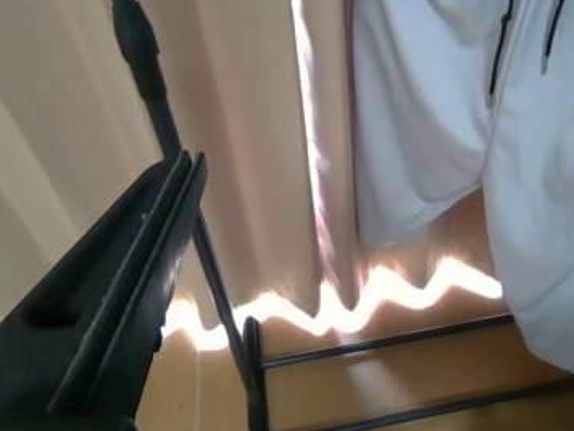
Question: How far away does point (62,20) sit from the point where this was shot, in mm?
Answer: 621 millimetres from the camera.

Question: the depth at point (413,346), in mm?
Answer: The depth is 1044 millimetres.

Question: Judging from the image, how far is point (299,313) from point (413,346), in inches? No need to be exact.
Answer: Around 10 inches.

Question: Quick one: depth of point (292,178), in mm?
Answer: Approximately 817 millimetres.

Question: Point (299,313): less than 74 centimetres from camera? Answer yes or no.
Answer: no

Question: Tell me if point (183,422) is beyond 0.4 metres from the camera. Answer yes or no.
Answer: yes

